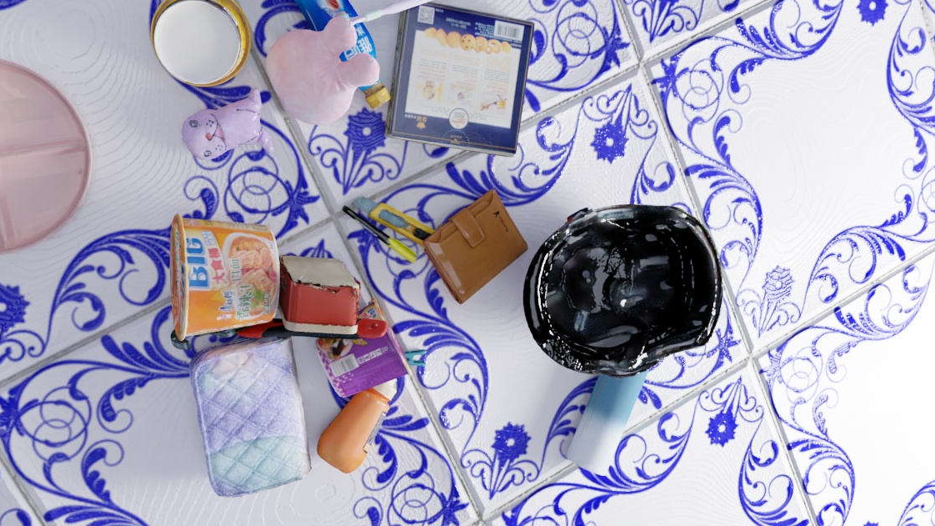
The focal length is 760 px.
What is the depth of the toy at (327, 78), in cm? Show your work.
Edge pixels: (286, 112), (374, 58)
Actual span ≈ 12.6 cm
Span in pixels = √((374 - 286)² + (112 - 58)²) = 103 px
Distance from the camera = focal length × actual span / span in pixels = 760 × 12.6 / 103 = 93.0 cm
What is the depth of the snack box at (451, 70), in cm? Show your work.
Edge pixels: (469, 9), (448, 146)
Actual span ≈ 18.5 cm
Span in pixels = √((469 - 448)² + (146 - 9)²) = 139 px
Distance from the camera = focal length × actual span / span in pixels = 760 × 18.5 / 139 = 101.2 cm
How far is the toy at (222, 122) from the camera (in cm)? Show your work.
Edge pixels: (181, 136), (261, 119)
Actual span ≈ 10.1 cm
Span in pixels = √((261 - 181)² + (136 - 119)²) = 82 px
Distance from the camera = focal length × actual span / span in pixels = 760 × 10.1 / 82 = 93.6 cm
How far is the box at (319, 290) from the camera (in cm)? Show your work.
Edge pixels: (278, 296), (359, 296)
Actual span ≈ 9.9 cm
Span in pixels = 359 - 278 = 81 px
Distance from the camera = focal length × actual span / span in pixels = 760 × 9.9 / 81 = 92.9 cm
